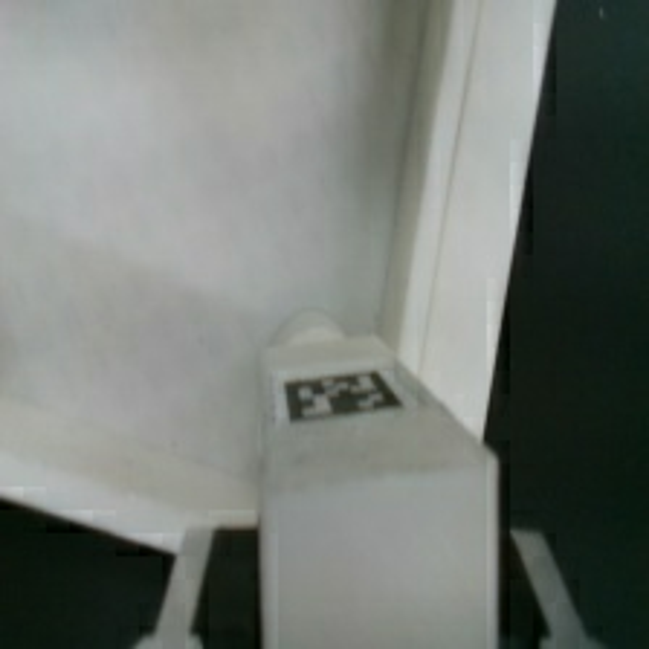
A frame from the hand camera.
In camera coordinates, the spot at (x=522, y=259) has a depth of 160 millimeters.
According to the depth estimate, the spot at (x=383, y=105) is 147 millimeters from the camera.
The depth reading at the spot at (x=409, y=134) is 147 millimeters.
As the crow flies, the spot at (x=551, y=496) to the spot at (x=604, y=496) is 21 millimeters.
